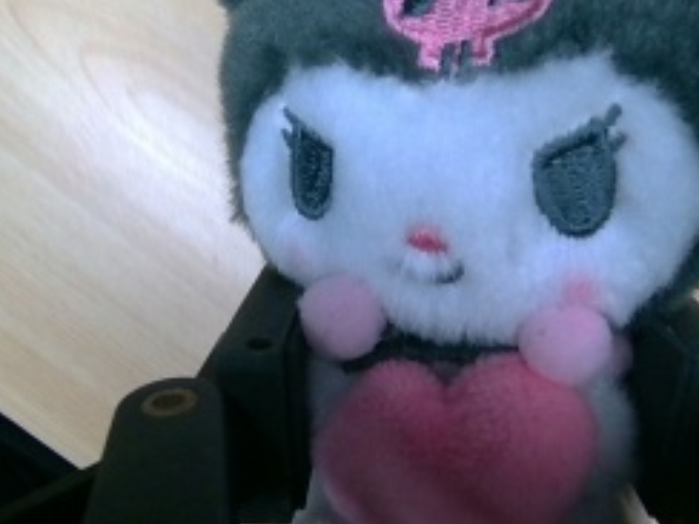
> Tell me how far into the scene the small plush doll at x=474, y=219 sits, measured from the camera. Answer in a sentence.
The depth is 0.071 m.
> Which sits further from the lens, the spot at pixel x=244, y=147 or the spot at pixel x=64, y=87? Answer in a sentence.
The spot at pixel x=64, y=87 is deeper.
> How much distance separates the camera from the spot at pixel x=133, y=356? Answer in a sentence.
Its depth is about 0.244 m.
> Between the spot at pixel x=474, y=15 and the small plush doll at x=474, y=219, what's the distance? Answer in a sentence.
That's roughly 0.022 m.
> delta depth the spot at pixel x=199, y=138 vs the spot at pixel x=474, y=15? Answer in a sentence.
The gap is 0.158 m.
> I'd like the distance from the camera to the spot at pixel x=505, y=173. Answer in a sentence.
That's 0.069 m.
